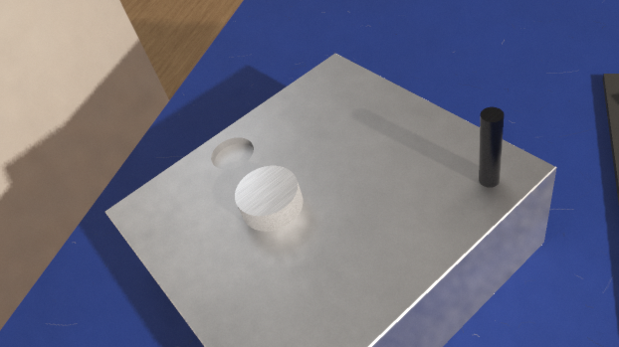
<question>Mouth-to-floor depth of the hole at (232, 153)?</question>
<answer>roughly 0.005 m</answer>
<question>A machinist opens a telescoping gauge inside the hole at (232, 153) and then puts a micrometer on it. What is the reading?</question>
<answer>roughly 0.025 m</answer>
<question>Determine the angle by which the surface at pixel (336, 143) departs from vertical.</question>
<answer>roughly 90 degrees</answer>
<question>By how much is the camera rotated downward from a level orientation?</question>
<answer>roughly 47 degrees</answer>
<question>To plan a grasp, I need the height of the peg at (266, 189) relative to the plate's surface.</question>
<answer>roughly 0.012 m</answer>
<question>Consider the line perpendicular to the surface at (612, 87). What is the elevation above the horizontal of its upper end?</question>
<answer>roughly 90 degrees</answer>
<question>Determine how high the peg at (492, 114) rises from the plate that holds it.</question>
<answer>roughly 0.042 m</answer>
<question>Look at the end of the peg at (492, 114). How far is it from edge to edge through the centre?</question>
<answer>roughly 0.009 m</answer>
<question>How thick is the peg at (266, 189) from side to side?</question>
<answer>roughly 0.031 m</answer>
